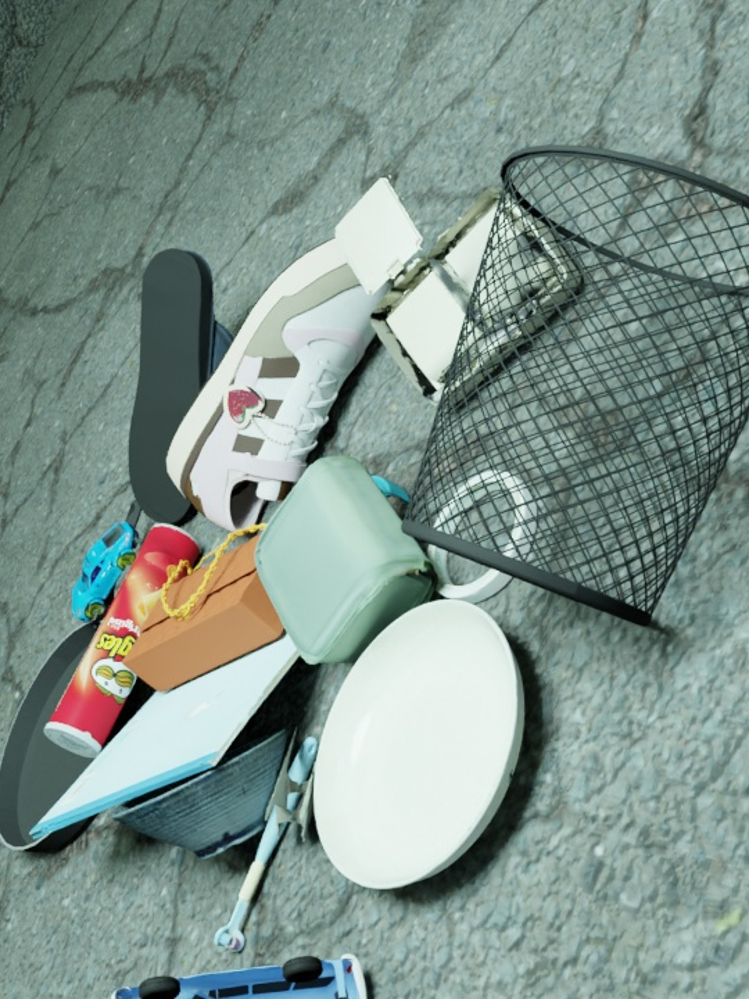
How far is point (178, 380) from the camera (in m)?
1.202
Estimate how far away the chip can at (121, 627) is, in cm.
113.2
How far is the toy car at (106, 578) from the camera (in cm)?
122.8
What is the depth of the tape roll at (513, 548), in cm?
85.1
